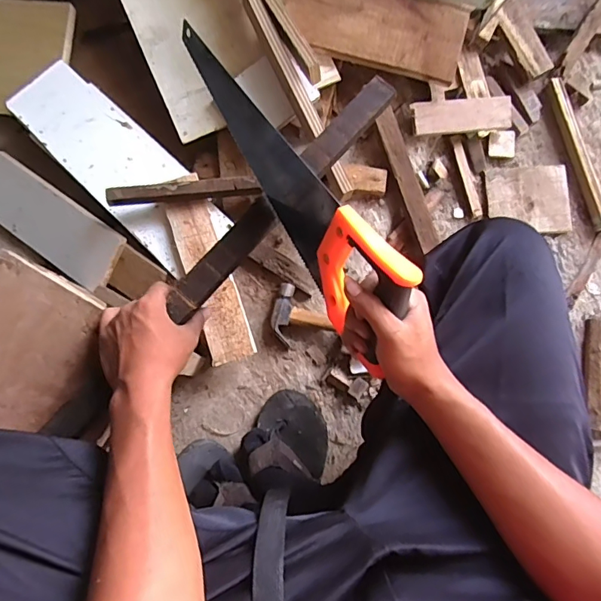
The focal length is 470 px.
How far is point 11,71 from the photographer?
0.795 metres

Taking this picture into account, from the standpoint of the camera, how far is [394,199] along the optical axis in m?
0.753

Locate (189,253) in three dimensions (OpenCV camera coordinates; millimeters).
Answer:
(-164, -70, 687)

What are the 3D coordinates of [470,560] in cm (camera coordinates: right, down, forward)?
(13.8, 21.1, 37.8)

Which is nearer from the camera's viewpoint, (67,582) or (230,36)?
(67,582)

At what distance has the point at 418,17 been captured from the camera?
2.418 ft

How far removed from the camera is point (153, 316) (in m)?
0.457

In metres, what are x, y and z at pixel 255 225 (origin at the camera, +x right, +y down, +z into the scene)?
(-0.049, -0.081, 0.506)

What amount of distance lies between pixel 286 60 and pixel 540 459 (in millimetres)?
602

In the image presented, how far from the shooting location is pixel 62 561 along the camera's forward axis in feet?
1.104

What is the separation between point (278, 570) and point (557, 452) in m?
0.268

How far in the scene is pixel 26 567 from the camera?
328 millimetres

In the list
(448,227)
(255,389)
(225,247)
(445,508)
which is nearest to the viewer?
(445,508)

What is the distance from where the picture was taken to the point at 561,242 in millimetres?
772

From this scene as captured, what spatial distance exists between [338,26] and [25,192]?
21.67 inches

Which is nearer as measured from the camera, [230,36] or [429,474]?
[429,474]

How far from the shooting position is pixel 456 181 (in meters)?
0.796

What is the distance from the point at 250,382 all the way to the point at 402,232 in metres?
0.342

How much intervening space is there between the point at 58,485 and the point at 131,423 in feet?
0.237

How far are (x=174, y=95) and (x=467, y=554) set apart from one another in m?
0.713

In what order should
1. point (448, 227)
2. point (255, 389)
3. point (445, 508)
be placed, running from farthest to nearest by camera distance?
point (448, 227)
point (255, 389)
point (445, 508)

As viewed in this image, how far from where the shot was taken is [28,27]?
789mm

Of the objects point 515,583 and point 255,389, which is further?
point 255,389
